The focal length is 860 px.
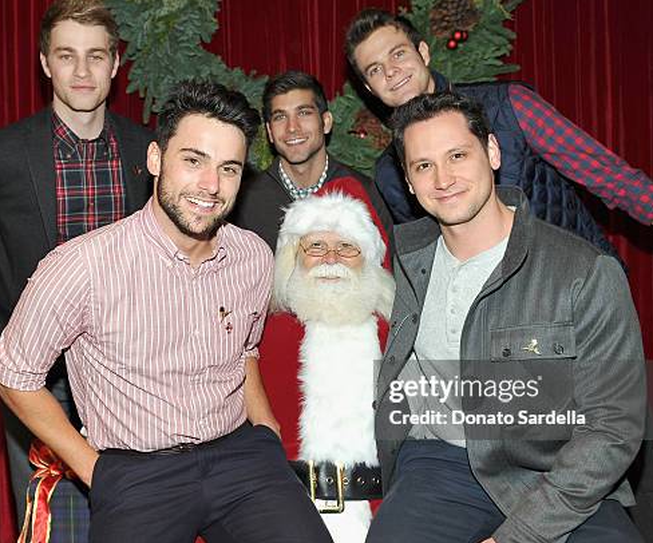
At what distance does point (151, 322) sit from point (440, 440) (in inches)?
35.5

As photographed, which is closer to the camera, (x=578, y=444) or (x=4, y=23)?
(x=578, y=444)

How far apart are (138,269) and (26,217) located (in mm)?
763

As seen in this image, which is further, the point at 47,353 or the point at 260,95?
the point at 260,95

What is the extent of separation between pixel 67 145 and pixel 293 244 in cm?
84

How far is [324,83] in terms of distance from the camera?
4037 millimetres

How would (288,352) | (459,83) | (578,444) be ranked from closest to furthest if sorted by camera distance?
(578,444)
(288,352)
(459,83)

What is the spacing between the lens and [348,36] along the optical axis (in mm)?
3335

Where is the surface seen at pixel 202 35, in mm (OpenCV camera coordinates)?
(-522, -995, 3641)

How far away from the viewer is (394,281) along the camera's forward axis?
2960 mm

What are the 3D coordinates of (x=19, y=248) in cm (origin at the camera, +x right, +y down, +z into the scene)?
(-104, -8, 289)

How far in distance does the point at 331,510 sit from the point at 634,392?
100 centimetres

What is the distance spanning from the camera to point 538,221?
243 centimetres

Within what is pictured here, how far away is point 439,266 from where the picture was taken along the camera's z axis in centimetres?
256

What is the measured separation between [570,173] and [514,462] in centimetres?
111

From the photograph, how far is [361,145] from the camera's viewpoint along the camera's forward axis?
3791 mm

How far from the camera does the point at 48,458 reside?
2.64 metres

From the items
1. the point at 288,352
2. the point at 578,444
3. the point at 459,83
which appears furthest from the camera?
the point at 459,83

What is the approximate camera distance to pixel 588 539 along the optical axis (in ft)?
7.11

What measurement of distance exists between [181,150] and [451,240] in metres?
0.81

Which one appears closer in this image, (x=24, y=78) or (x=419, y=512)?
(x=419, y=512)

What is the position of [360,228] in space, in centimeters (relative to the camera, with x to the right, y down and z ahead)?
(12, -15, 295)

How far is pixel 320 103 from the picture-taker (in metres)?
3.60
